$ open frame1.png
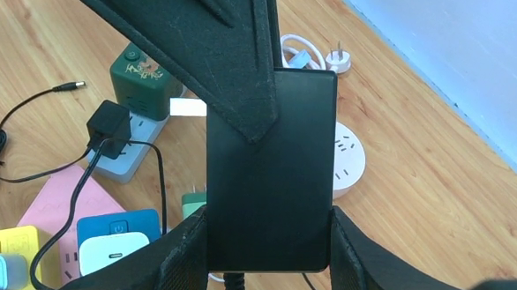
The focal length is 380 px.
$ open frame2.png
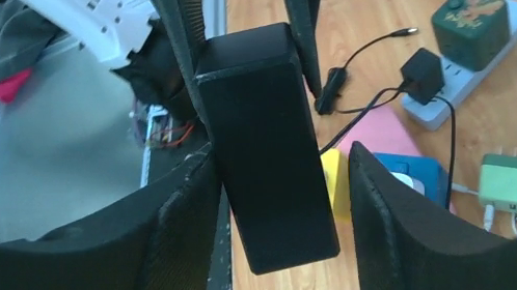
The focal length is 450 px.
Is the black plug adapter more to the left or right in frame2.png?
right
